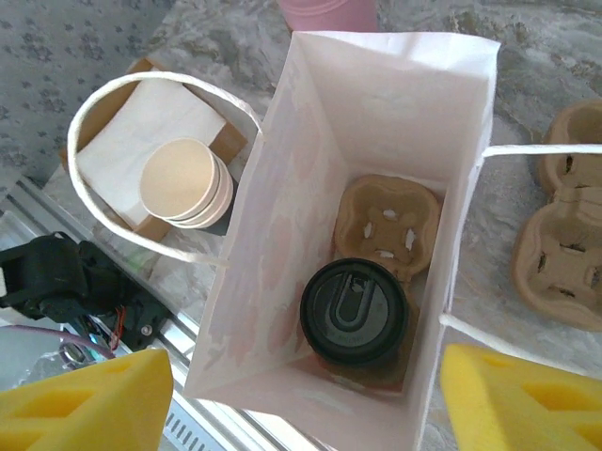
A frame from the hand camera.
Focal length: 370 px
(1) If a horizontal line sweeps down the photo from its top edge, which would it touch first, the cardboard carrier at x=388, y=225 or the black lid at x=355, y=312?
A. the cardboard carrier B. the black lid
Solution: A.
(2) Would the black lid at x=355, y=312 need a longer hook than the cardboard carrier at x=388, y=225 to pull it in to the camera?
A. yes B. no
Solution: B.
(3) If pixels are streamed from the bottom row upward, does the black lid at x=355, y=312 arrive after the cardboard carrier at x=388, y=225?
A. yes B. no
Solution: B.
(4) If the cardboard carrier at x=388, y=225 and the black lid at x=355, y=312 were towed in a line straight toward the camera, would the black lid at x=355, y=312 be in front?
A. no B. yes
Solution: B.
